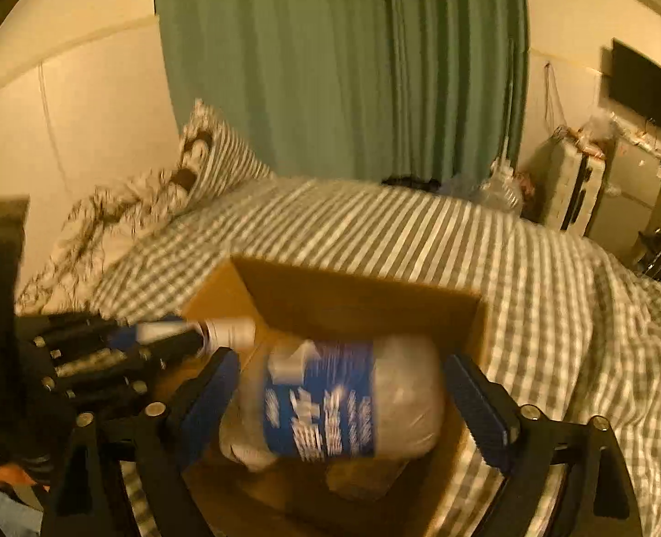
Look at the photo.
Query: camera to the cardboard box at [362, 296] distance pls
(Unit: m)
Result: 0.209 meters.
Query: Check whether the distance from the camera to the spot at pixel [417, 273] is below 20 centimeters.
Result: no
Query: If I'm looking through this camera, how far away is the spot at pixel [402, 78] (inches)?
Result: 63.1 inches, roughly.
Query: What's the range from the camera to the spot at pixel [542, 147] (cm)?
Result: 134.1 centimeters from the camera.
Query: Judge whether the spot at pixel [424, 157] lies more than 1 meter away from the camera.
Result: yes
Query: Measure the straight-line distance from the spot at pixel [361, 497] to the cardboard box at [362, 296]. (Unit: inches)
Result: I'd say 6.1 inches.
